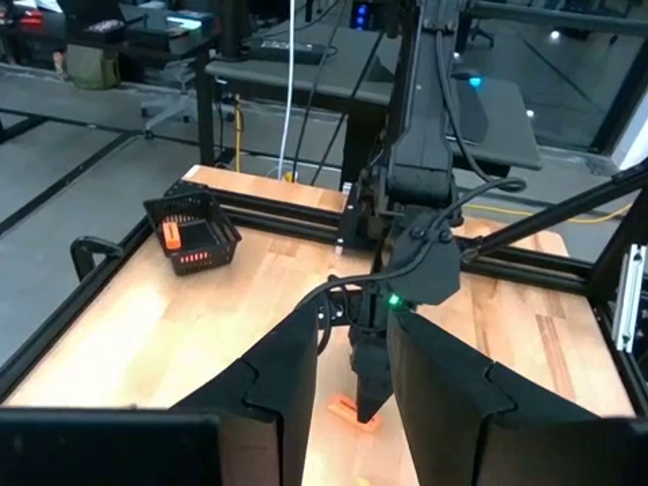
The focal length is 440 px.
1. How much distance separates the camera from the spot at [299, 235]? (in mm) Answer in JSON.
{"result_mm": 760}
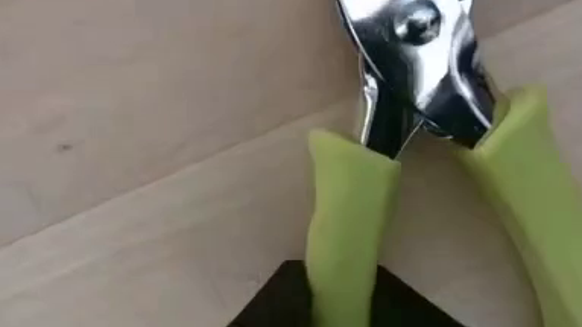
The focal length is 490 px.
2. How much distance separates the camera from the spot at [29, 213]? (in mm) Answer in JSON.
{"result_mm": 104}
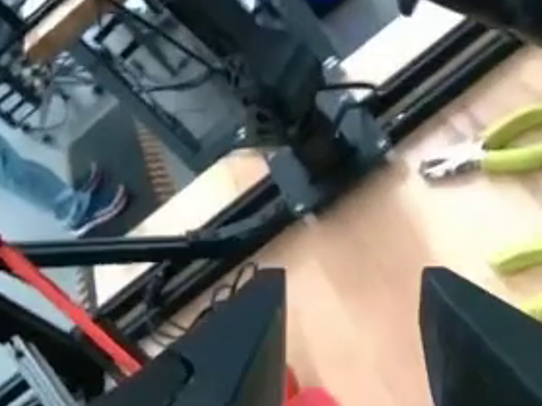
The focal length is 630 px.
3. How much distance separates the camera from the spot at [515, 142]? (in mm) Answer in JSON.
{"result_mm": 563}
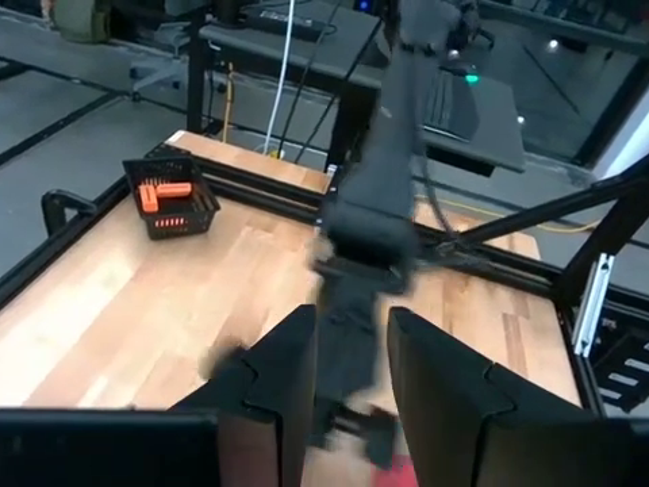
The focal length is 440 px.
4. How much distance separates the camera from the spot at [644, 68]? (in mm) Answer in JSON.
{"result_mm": 3231}
